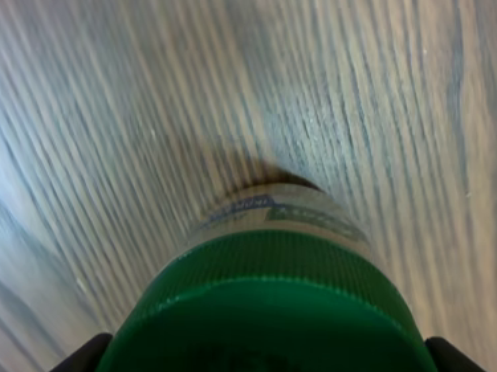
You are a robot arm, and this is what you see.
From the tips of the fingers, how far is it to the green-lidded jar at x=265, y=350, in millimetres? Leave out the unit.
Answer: 26
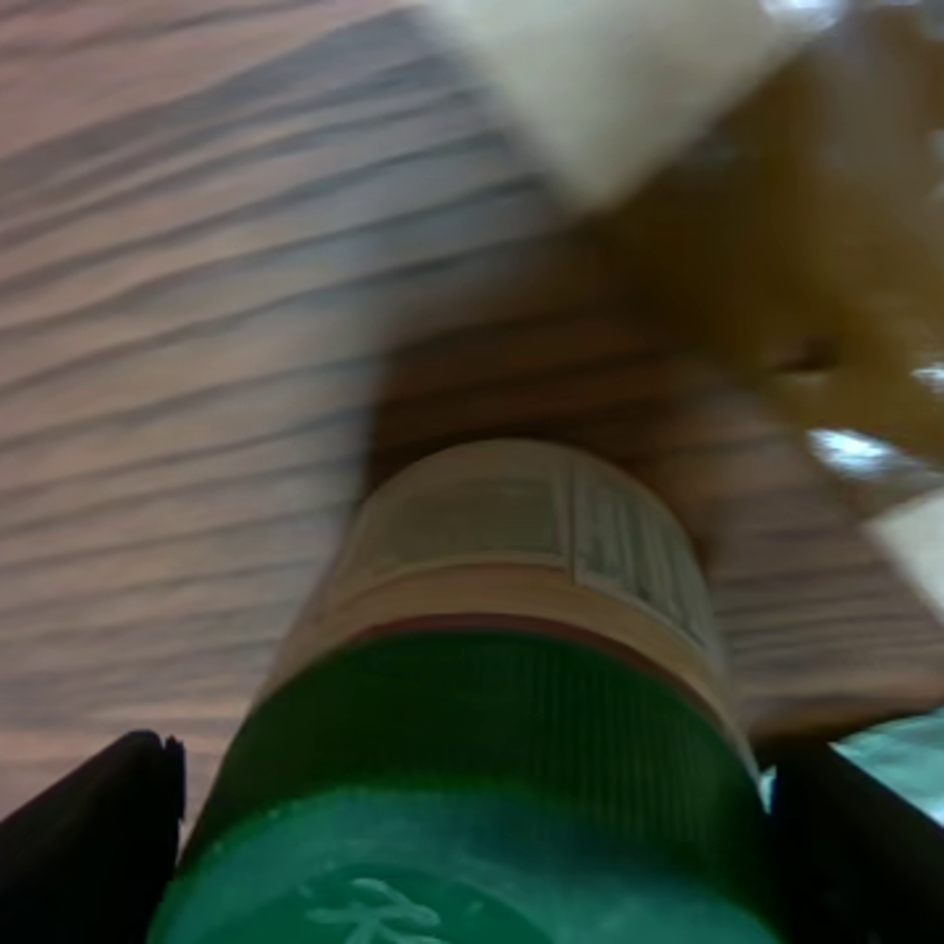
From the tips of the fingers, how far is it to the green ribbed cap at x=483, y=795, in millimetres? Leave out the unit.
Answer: 29
